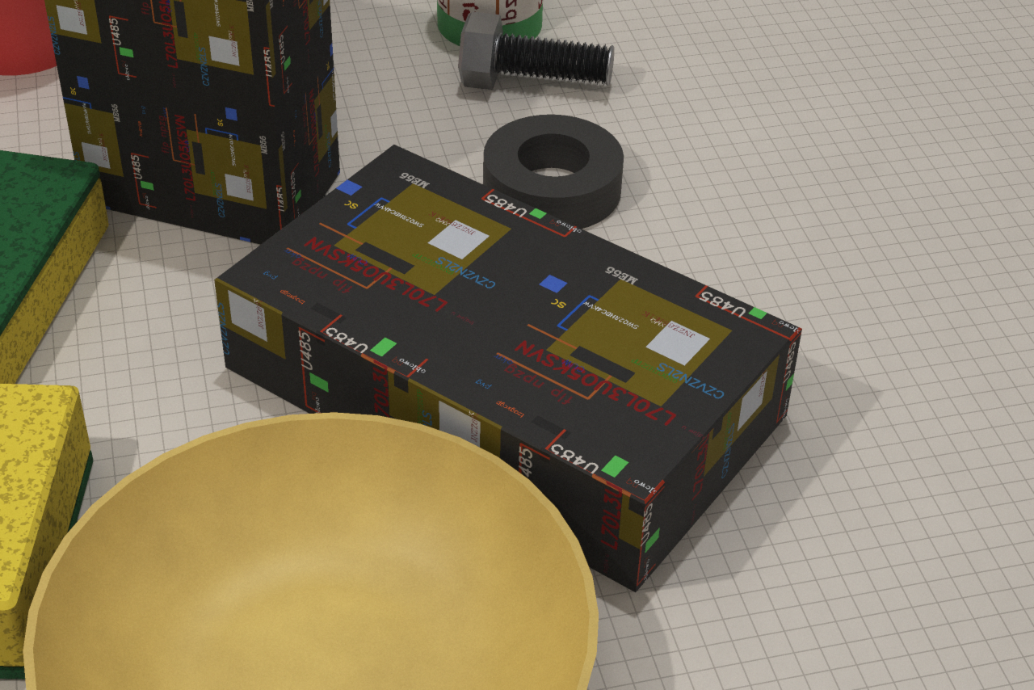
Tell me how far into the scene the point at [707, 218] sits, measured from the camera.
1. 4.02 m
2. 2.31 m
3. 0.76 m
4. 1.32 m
3
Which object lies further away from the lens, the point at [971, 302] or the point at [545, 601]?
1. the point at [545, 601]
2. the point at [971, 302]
2
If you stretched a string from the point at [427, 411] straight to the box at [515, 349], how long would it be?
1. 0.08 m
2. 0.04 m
2
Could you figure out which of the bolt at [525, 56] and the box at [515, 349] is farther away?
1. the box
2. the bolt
2
